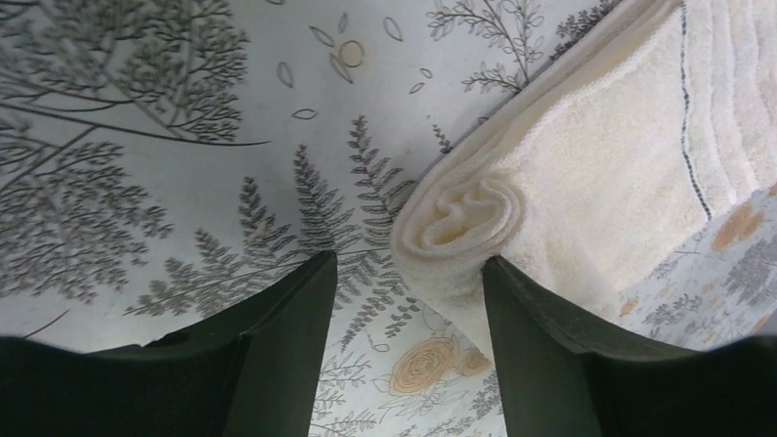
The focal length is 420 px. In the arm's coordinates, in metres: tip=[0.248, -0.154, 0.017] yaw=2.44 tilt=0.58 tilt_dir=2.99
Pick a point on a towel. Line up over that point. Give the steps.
Towel: pixel (671, 116)
Going straight down, the gripper lands at: (408, 261)
Error right in the picture ≈ 0.135 m
Error up in the picture ≈ 0.029 m
Picture right, in the arm's axes = (cos(yaw), sin(yaw)) = (cos(2.44), sin(2.44)) = (-0.764, 0.645)
Picture up, in the arm's axes = (-sin(yaw), cos(yaw)) = (-0.645, -0.764)
Move = error right × picture right + error up × picture up = 0.135 × (-0.764, 0.645) + 0.029 × (-0.645, -0.764) = (-0.122, 0.065) m
Goal = tip + move = (0.248, -0.154) + (-0.122, 0.065) = (0.126, -0.089) m
Length of the move = √((-0.122)² + 0.065²) = 0.138 m
Lined up before the move (within 0.02 m)? 0.138 ≥ 0.02, so no
